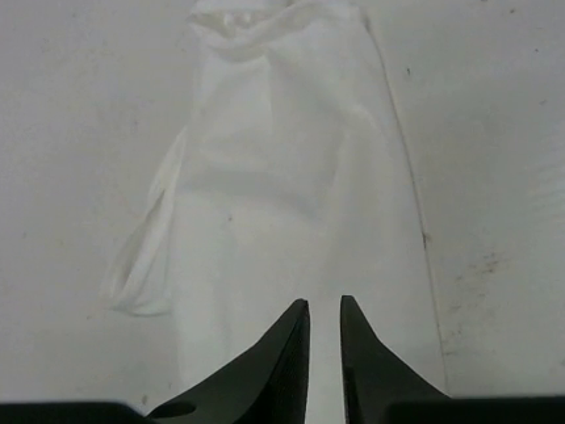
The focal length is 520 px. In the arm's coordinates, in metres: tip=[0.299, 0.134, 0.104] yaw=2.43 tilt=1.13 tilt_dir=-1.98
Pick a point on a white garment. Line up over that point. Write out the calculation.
White garment: at (281, 197)
Going straight down, the gripper lands at: (438, 314)
Offset right in the picture ~ -0.080 m
Offset up in the picture ~ 0.063 m
Picture right, in the arm's axes = (cos(yaw), sin(yaw)) = (cos(2.43), sin(2.43)) = (-0.757, 0.653)
Picture up, in the arm's axes = (-sin(yaw), cos(yaw)) = (-0.653, -0.757)
Move = offset right * picture right + offset up * picture up = -0.080 * (-0.757, 0.653) + 0.063 * (-0.653, -0.757) = (0.019, -0.100) m
Target = tip + move = (0.299, 0.134) + (0.019, -0.100) = (0.318, 0.034) m
Distance to move = sqrt(0.019**2 + (-0.100)**2) = 0.102 m
Lined up before the move (within 0.02 m)? 0.102 >= 0.02, so no
